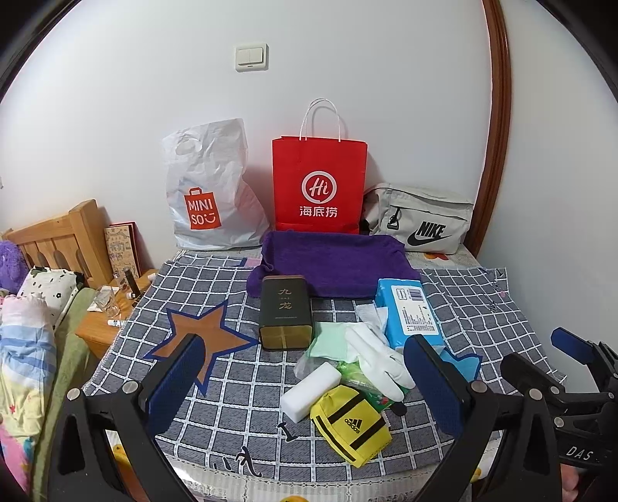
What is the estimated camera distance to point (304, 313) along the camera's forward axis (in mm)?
352

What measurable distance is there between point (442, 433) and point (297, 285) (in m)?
0.338

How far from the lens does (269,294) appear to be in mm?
384

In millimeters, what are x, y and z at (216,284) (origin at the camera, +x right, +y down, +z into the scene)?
(-192, 35, 489)

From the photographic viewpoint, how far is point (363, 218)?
0.642 metres

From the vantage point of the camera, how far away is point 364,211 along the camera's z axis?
0.645 meters

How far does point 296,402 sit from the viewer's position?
254 mm

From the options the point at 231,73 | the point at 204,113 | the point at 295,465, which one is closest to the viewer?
the point at 295,465

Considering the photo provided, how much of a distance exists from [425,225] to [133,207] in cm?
96.1

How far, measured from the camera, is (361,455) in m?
0.209

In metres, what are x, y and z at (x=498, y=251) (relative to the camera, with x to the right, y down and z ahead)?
(0.682, -0.058, 0.630)

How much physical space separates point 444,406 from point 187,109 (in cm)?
78.4

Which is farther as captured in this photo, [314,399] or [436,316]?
[436,316]

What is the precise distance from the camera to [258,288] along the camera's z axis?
449 mm

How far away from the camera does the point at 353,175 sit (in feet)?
1.771

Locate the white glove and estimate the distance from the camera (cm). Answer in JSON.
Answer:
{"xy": [377, 359], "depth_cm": 28.5}

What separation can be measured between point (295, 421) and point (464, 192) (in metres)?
0.847

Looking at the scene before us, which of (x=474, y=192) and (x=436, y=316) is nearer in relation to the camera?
(x=436, y=316)
